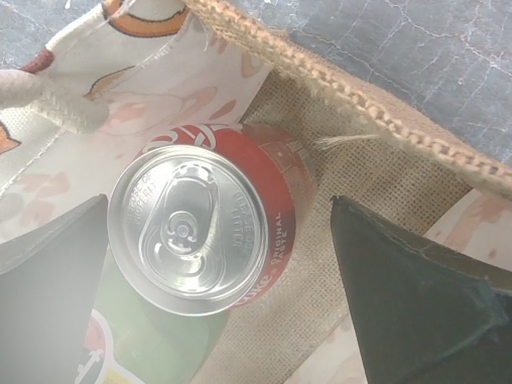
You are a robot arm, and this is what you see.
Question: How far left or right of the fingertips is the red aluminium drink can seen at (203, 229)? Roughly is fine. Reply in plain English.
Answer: 4 mm left, roughly.

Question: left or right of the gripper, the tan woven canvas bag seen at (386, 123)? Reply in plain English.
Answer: right

